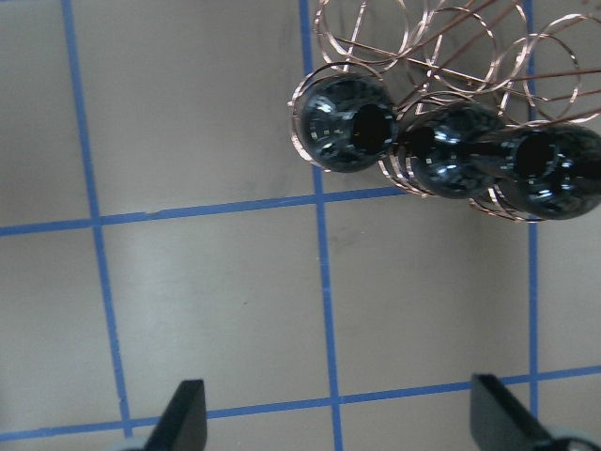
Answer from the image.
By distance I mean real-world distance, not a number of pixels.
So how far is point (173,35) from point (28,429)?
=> About 0.479 m, straight-line.
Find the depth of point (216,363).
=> About 0.500 m from the camera.
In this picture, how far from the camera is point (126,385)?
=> About 0.500 m.
